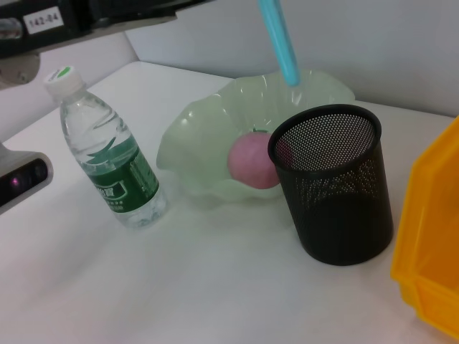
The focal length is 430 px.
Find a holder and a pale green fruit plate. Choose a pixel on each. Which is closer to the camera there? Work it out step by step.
Holder: at (334, 186), depth ≈ 30.1 cm
Pale green fruit plate: at (186, 136), depth ≈ 51.5 cm
Comparison: 30.1 < 51.5
Closer to the camera: holder
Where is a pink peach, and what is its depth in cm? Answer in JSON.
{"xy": [252, 161], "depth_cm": 41.7}
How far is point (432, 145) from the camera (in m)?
0.25
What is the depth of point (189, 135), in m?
0.52
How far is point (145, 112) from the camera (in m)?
0.70
